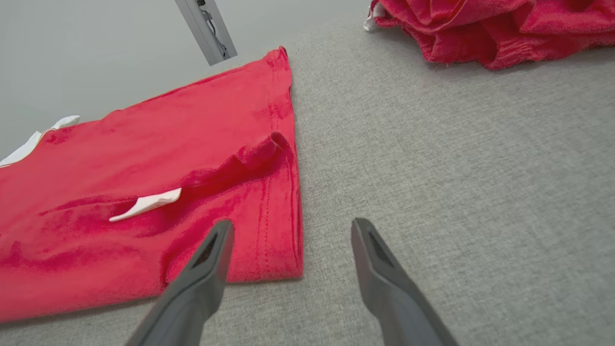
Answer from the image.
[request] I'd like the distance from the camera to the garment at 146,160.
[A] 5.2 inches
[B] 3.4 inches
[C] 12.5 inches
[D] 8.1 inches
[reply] D
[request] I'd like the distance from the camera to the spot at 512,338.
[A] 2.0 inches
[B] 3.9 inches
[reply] B
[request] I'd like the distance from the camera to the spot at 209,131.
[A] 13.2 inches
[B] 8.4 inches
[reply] B
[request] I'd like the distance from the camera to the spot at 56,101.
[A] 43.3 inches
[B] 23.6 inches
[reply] B
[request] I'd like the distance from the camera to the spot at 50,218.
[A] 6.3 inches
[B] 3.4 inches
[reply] A
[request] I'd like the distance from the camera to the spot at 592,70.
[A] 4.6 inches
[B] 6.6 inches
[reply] B
